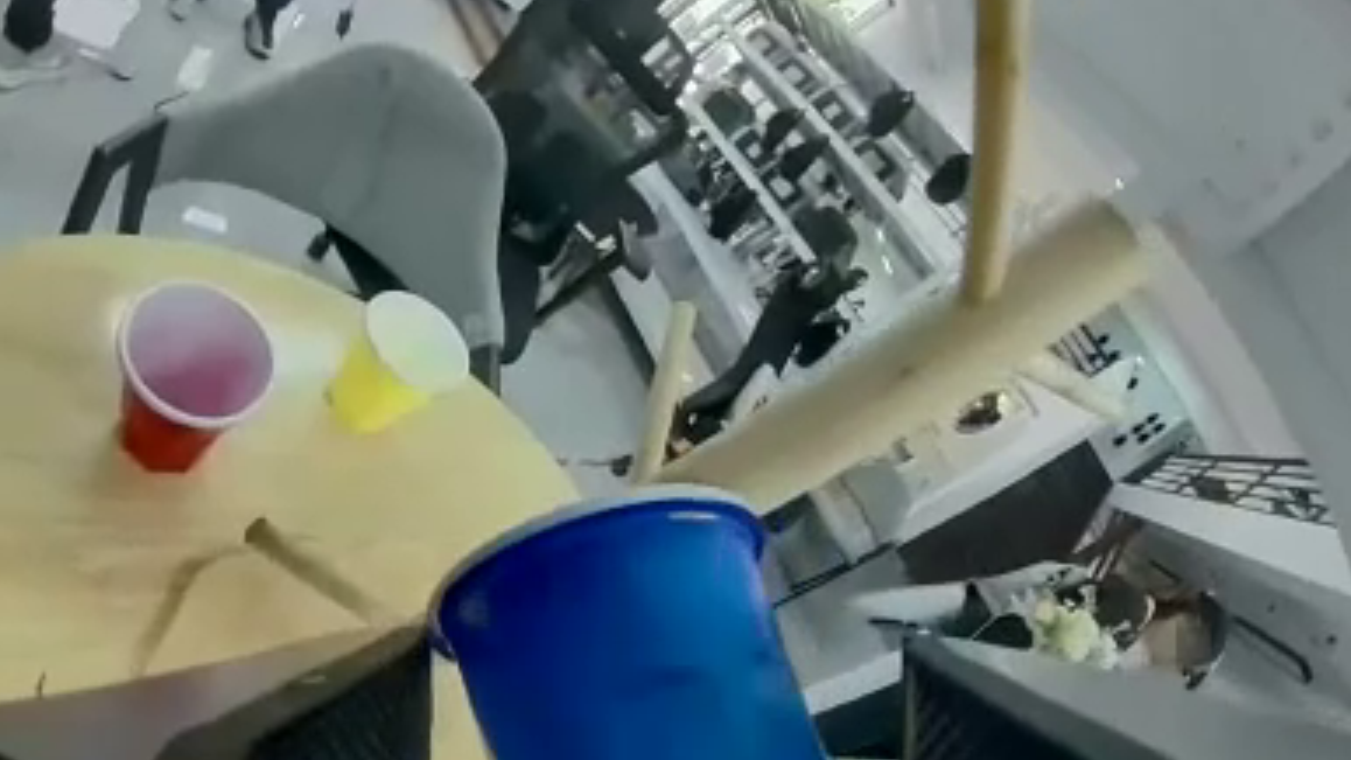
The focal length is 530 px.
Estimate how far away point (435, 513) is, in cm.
34.7
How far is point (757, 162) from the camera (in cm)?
268.2
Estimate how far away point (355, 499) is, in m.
0.301
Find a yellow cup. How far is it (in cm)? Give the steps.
Pixel: (404, 358)
Edges: (365, 320), (418, 407)
Size in pixels = √((418 - 365)² + (407 - 320)²) = 102 px
Physical size ≈ 6.0 cm
Distance from the camera = focal length · physical size / size in pixels = 530 · 6.0 / 102 = 31.2 cm
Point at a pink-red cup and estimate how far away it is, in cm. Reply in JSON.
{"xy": [194, 351], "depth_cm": 22.4}
